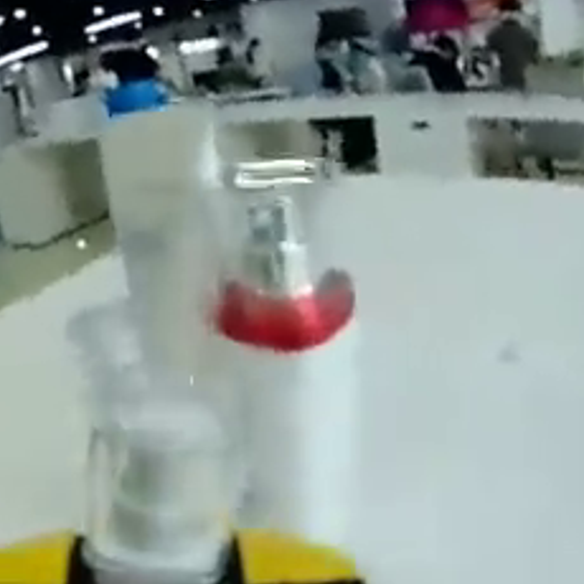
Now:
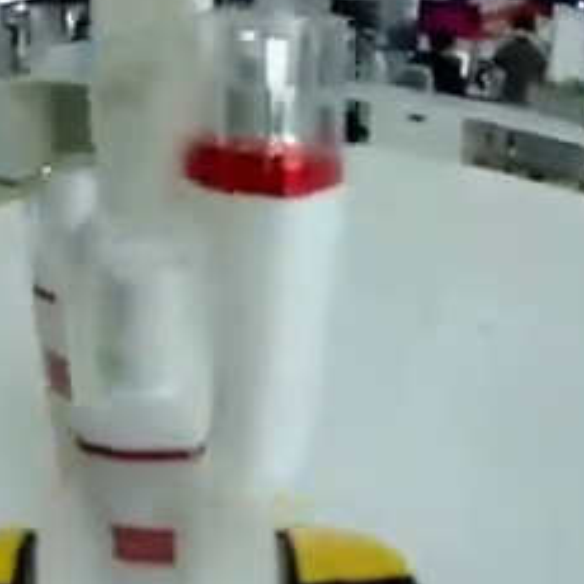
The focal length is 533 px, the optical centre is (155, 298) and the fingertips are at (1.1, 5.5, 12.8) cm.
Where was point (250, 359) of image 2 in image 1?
[288, 477]
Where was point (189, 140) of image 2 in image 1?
[212, 297]
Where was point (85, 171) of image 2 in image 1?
[123, 322]
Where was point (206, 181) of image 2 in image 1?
[231, 334]
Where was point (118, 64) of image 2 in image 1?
[139, 215]
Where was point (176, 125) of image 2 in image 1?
[199, 279]
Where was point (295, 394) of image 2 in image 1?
[331, 491]
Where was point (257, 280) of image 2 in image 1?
[285, 416]
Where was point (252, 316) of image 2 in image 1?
[286, 445]
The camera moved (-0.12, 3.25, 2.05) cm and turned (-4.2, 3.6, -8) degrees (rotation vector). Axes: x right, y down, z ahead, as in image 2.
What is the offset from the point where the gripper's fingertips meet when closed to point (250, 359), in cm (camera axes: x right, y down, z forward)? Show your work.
Same point in image 1: (288, 477)
Lens distortion: too large to triangulate
Estimated depth ≈ 14.4 cm
Right of the camera = (x - centre x) * depth / focal length = (250 - 155) * 14.4 / 533 = 2.6 cm
Down from the camera = (y - centre y) * depth / focal length = (359 - 298) * 14.4 / 533 = 1.6 cm
Offset = (right, down, depth) - fingertips = (2.6, 1.6, 14.4) - (1.1, 5.5, 12.8) = (1.5, -3.9, 1.6) cm
Between the fingers? no
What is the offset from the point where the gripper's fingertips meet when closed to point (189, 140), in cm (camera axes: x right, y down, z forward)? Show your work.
Same point in image 1: (212, 297)
Lens distortion: small
Without the rotation = (212, 297) rotated by (4.2, -3.6, 8) degrees = (181, 264)
Disparity in y = 264 - 140 = 124 px
Pixels from centre = 264 - 298 = -34 px
Depth = (focal length * move down - pixels from centre * move ahead) / disparity = (533 * 3.25 - (-34) * 2.05) / 124 = (1732.25 - (-69.7)) / 124 = 1801.95 / 124 = 14.5 cm
Right of the camera = (x - centre x) * depth / focal length = (189 - 155) * 14.5 / 533 = 0.9 cm
Down from the camera = (y - centre y) * depth / focal length = (140 - 298) * 14.5 / 533 = -4.3 cm
Offset = (right, down, depth) - fingertips = (0.9, -4.3, 14.5) - (1.1, 5.5, 12.8) = (-0.2, -9.8, 1.7) cm
Between the fingers? no
